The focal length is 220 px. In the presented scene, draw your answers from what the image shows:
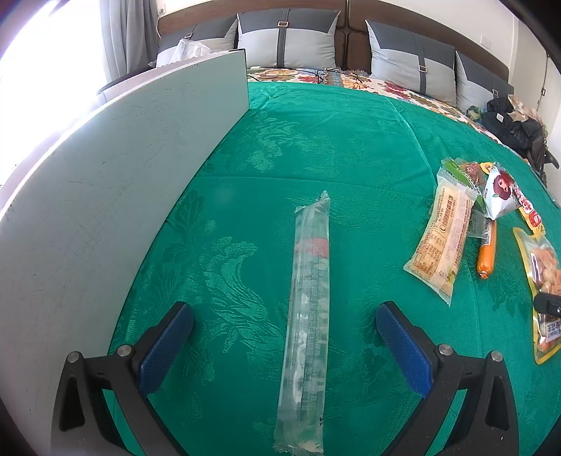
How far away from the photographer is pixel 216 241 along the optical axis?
14.1 cm

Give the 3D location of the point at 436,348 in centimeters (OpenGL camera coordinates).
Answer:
(6.1, -4.3, -6.2)

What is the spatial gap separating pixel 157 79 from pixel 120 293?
146mm

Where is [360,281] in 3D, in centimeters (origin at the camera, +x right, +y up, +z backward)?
(4.7, -2.4, -12.3)

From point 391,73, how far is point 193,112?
118.4 centimetres

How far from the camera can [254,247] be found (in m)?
0.139

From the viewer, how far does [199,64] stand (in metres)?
0.135

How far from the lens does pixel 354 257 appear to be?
133mm

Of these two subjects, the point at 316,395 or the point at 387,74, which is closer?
the point at 316,395

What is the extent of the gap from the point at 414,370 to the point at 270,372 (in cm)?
6.8

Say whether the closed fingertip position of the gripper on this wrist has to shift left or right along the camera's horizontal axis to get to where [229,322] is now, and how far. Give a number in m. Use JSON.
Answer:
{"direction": "left", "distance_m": 0.029}

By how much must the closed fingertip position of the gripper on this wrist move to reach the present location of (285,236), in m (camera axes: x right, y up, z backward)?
(0.002, 0.038, -0.012)

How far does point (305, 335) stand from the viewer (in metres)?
0.096

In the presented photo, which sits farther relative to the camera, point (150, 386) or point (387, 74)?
point (387, 74)

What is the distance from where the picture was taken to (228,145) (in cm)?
21.8

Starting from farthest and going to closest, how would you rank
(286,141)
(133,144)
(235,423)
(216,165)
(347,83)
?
(347,83)
(286,141)
(216,165)
(133,144)
(235,423)

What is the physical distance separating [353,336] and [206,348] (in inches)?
3.12

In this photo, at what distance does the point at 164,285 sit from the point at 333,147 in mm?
204

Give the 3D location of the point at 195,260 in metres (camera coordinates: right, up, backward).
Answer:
(-0.057, -0.012, -0.133)

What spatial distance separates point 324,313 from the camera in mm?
103

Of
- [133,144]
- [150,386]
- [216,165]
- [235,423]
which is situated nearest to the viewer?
[150,386]

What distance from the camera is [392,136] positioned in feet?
0.780

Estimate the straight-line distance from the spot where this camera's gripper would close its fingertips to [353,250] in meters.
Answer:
0.055

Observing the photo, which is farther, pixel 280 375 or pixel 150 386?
pixel 280 375

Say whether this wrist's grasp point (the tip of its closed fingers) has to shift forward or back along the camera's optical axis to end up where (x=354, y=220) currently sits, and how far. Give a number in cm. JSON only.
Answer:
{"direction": "forward", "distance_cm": 2.0}

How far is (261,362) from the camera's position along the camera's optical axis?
97mm

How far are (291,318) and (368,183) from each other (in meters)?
0.136
